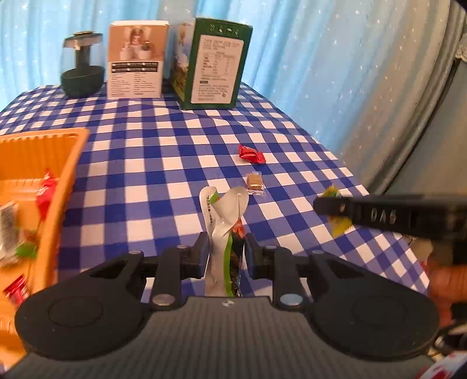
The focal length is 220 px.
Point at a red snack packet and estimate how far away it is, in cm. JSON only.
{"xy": [248, 154], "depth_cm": 34.5}
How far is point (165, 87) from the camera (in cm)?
52.4
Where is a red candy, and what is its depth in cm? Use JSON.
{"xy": [44, 195], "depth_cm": 16.9}
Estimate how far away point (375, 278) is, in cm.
6.1
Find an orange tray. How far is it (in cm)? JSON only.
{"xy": [62, 146], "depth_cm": 21.8}
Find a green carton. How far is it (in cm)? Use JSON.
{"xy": [210, 55], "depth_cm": 37.6}
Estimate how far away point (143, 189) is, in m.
0.262
